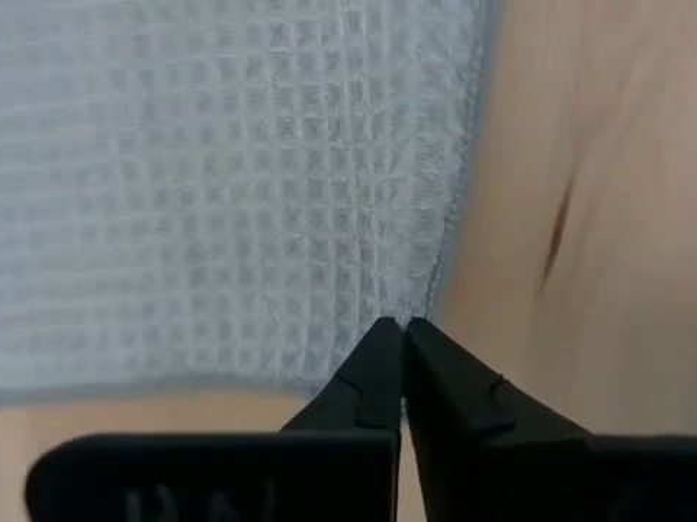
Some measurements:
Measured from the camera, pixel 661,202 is 11.7 cm away.
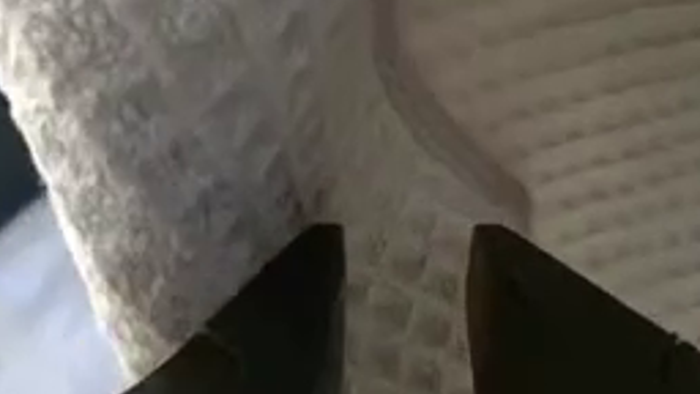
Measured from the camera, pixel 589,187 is 15.0 cm away.
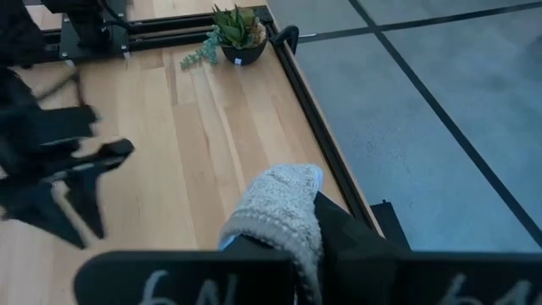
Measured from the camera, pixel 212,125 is 50.5 cm away.
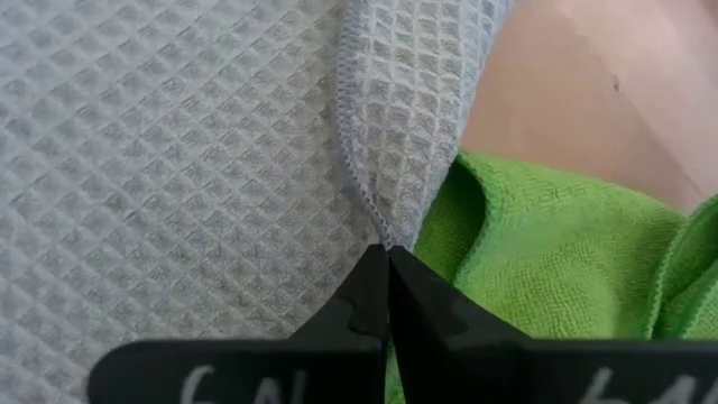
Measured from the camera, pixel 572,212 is 12.9 cm away.
